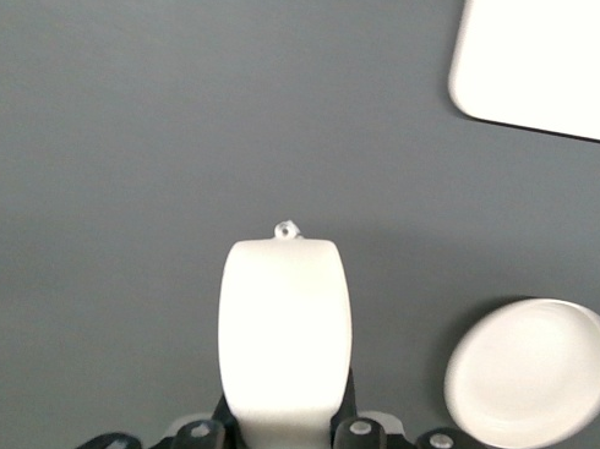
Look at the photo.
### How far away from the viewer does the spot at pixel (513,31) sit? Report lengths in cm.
44.4 cm

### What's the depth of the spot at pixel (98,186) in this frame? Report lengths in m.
0.476 m

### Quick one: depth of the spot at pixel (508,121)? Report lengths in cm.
46.6 cm

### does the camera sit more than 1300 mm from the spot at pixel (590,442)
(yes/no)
no

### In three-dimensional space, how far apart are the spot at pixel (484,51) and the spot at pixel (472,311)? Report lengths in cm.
27.7 cm

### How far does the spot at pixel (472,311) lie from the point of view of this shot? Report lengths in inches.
20.8 in

